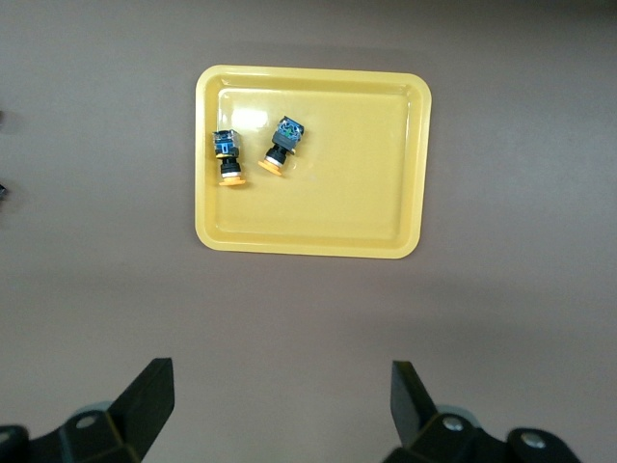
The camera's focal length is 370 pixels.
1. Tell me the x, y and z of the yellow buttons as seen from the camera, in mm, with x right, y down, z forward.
(-120, -110, 532)
